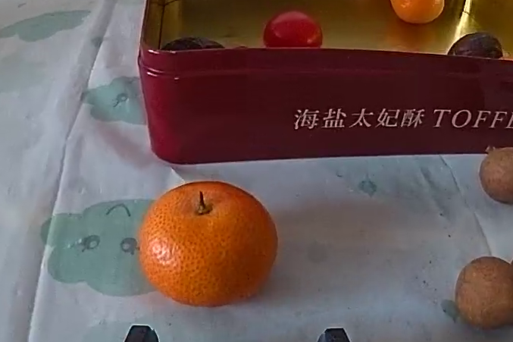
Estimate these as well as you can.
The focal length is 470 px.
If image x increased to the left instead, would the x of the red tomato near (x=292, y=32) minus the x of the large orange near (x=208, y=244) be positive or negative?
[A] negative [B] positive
A
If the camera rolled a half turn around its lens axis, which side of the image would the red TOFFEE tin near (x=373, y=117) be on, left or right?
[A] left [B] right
A
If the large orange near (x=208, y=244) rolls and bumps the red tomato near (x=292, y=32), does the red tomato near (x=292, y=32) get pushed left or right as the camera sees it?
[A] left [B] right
B
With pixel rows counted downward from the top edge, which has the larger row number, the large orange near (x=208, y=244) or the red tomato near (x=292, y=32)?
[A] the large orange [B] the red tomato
A
